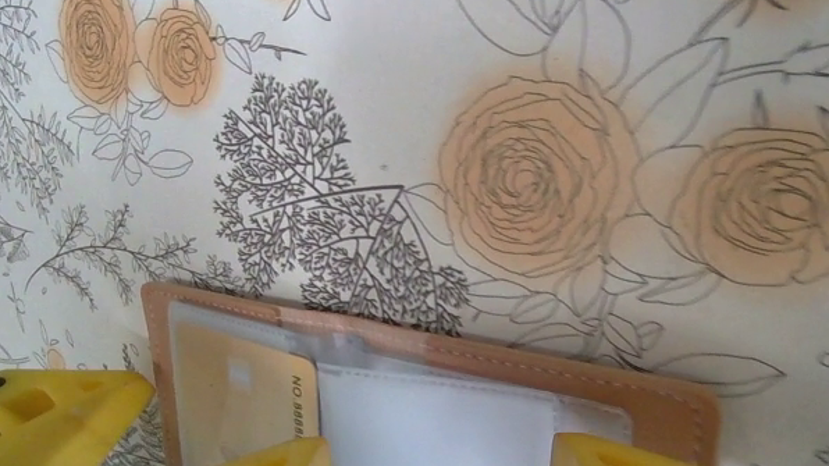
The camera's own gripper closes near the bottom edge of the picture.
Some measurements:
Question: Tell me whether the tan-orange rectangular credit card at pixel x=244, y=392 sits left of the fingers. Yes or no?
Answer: yes

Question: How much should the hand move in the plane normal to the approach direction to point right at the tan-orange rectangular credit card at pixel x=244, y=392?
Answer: left by 5.2 centimeters, then down by 2.4 centimeters

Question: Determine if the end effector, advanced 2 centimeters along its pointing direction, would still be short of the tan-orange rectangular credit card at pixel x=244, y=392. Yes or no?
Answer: yes

